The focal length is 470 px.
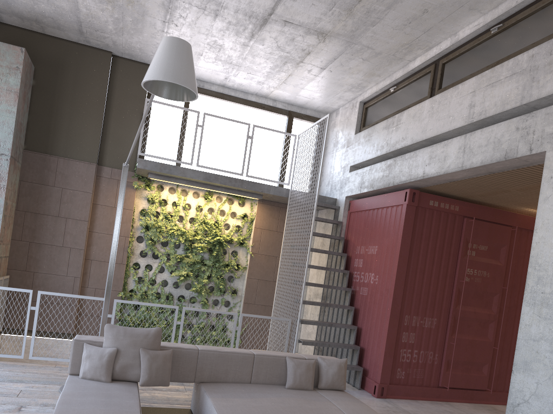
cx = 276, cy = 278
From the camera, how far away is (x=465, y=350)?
7.35 metres

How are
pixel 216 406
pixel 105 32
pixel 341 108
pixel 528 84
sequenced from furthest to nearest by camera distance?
pixel 341 108 → pixel 105 32 → pixel 528 84 → pixel 216 406

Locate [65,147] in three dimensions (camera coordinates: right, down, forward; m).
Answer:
(-3.64, -2.25, 8.16)

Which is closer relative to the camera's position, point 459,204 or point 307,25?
point 307,25

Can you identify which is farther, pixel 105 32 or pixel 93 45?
pixel 93 45

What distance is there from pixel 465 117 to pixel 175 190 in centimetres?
543

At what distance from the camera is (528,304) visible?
4.49 meters

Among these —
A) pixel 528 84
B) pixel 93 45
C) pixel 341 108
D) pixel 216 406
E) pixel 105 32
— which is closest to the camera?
pixel 216 406

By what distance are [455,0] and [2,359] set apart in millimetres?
8552

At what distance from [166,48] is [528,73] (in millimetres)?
3682

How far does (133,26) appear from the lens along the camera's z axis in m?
7.24

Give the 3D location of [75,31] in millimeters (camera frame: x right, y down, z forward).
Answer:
(-3266, -4023, 7709)

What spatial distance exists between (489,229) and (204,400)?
17.1 ft

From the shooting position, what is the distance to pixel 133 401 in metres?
4.07

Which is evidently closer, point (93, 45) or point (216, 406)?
point (216, 406)

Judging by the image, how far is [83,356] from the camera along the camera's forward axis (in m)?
4.57

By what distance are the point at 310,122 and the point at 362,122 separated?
157 centimetres

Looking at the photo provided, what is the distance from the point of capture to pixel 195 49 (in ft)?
25.4

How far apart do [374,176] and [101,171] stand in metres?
4.79

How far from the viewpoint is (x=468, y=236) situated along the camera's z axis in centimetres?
723

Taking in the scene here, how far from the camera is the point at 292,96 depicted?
9193 mm

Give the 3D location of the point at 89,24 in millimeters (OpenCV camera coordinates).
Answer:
(-2913, -3968, 7394)

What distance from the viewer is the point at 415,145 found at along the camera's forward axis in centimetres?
683
